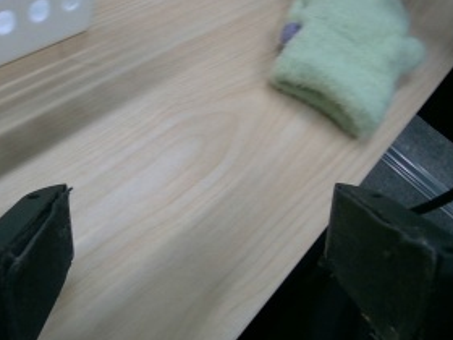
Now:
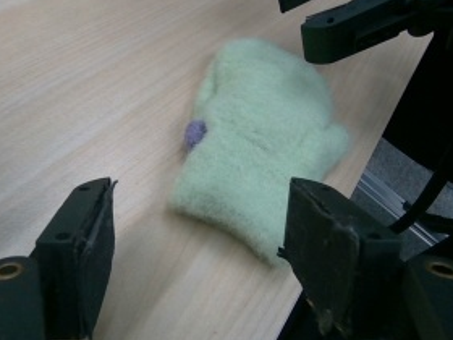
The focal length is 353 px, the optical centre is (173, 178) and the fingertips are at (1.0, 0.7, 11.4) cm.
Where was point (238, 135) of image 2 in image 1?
[329, 28]
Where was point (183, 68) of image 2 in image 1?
out of view
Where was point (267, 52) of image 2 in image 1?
out of view
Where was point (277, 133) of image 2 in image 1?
[362, 29]
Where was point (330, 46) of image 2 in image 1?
out of view
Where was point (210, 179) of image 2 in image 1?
[307, 55]
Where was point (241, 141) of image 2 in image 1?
[332, 32]
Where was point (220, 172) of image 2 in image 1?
[315, 52]
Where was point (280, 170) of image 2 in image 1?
[364, 57]
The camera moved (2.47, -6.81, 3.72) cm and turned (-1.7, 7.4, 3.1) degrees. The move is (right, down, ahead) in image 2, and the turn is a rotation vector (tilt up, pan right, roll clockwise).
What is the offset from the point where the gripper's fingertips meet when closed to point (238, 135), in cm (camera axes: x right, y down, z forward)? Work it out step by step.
Match in image 1: (329, 28)
Lens distortion: small
Corrected for the turn = (329, 28) rotated by (1.7, -7.4, -3.1) degrees = (271, 16)
Disparity in y = 16 - 135 = -119 px
Pixels from centre = 16 - 178 = -162 px
Depth = (focal length * move down - pixels from centre * move ahead) / disparity = (353 * (-6.81) - (-162) * 3.72) / (-119) = (-2403.93 - (-602.64)) / (-119) = -1801.29 / (-119) = 15.1 cm
Right of the camera = (x - centre x) * depth / focal length = (238 - 173) * 15.1 / 353 = 2.8 cm
Down from the camera = (y - centre y) * depth / focal length = (135 - 178) * 15.1 / 353 = -1.8 cm
From the fingertips = (right, down, depth) - fingertips = (2.8, -1.8, 15.1) - (1.0, 0.7, 11.4) = (1.8, -2.5, 3.7) cm
Between the fingers? no
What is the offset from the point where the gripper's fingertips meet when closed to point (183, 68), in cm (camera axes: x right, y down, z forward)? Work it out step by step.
Match in image 1: out of view, so can't triangulate
Estimated depth ~ 19.3 cm
Right of the camera = (x - centre x) * depth / focal length = (183 - 173) * 19.3 / 353 = 0.5 cm
Down from the camera = (y - centre y) * depth / focal length = (68 - 178) * 19.3 / 353 = -6.0 cm
From the fingertips = (right, down, depth) - fingertips = (0.5, -6.0, 19.3) - (1.0, 0.7, 11.4) = (-0.5, -6.7, 7.9) cm
Between the fingers? no
